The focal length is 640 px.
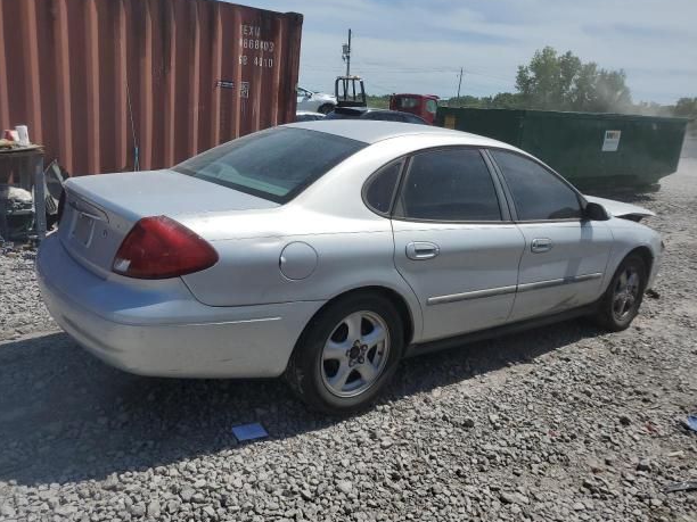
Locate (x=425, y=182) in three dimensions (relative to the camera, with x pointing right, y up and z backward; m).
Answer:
(0.44, 0.45, -3.68)

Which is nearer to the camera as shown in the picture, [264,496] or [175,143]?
[264,496]

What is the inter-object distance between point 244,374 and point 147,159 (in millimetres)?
5154

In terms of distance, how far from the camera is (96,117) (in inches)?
276

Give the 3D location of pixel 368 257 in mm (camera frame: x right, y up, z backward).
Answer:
(101, 17, -3224)

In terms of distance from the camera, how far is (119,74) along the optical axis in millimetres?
7061

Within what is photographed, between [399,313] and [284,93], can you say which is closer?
[399,313]

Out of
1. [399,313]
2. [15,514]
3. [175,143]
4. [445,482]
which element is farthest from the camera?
[175,143]

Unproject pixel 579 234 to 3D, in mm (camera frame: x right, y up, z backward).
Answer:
(1617, 184, -4482)

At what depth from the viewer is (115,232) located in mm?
2935

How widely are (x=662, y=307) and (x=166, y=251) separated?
4925 mm

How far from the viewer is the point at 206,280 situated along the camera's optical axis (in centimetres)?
278

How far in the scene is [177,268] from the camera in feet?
9.00

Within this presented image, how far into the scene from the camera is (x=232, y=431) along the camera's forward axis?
10.4ft

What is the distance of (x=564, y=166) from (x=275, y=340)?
10654mm

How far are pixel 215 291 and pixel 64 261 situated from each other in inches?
38.7

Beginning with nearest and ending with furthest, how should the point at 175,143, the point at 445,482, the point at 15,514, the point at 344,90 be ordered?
1. the point at 15,514
2. the point at 445,482
3. the point at 175,143
4. the point at 344,90

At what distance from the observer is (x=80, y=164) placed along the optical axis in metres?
7.07

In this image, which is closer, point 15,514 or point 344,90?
point 15,514

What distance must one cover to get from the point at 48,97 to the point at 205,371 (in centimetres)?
506

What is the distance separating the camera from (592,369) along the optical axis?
14.4 feet

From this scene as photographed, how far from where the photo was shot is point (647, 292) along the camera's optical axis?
6331 millimetres

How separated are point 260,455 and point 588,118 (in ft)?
37.6
